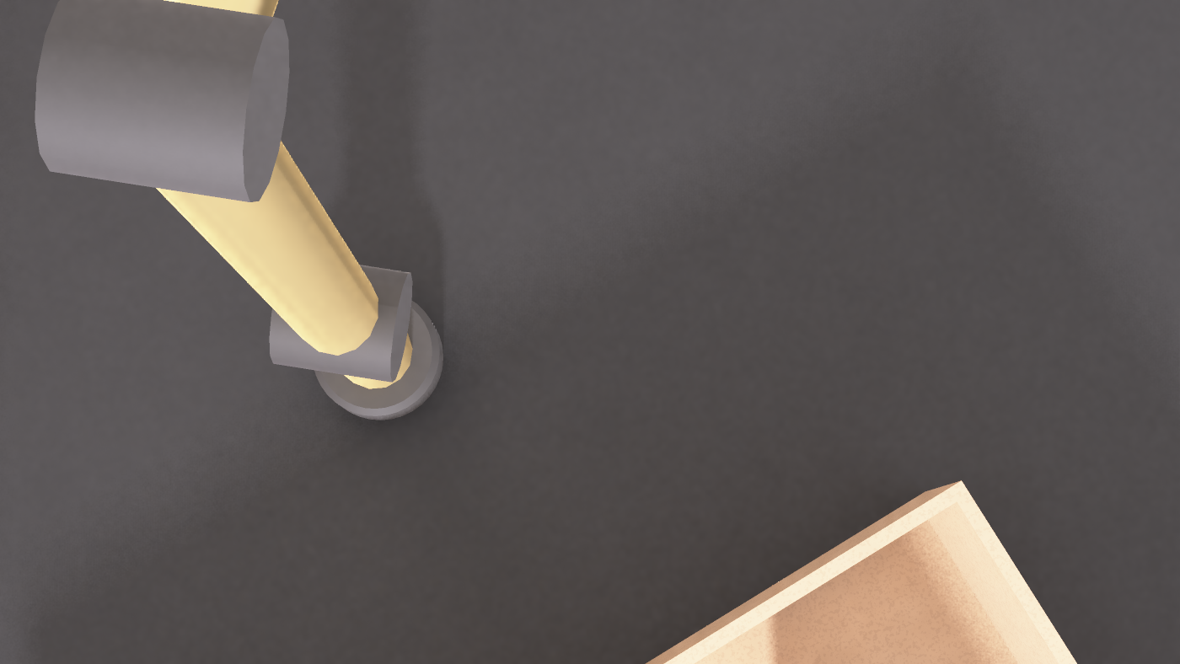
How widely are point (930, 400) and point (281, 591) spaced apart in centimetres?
40.4

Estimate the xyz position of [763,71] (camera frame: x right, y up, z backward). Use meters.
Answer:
(0.107, 0.160, -1.193)

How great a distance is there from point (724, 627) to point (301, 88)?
0.428m

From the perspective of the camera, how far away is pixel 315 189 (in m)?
1.186

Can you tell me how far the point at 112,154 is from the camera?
1.878 feet

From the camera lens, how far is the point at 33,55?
1199 millimetres

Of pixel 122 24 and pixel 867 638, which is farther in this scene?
pixel 867 638

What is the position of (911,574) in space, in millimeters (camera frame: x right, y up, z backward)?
(190, -144, -1149)

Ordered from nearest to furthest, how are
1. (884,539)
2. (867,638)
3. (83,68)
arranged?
(83,68), (884,539), (867,638)

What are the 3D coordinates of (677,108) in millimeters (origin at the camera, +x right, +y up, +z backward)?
(54, 137, -1191)

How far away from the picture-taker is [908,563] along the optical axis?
1.150 meters

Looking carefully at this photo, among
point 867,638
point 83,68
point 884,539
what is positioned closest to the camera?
point 83,68

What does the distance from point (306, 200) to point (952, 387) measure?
0.551 m

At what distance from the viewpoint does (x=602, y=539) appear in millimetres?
1157

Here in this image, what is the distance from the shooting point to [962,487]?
1039 millimetres

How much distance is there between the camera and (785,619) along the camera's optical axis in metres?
1.147

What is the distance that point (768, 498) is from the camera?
45.63 inches

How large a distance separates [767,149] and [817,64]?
2.44 inches

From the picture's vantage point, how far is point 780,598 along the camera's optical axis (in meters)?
1.032

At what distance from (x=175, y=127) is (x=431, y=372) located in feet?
1.900

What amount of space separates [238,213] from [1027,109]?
662mm

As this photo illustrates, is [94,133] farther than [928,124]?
No
